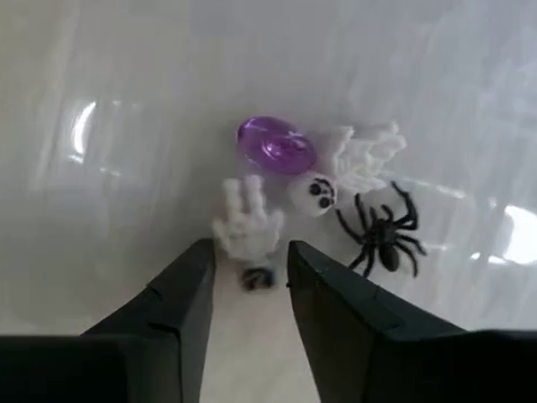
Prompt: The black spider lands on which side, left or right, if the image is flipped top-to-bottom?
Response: right

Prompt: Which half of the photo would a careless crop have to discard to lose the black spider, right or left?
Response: right

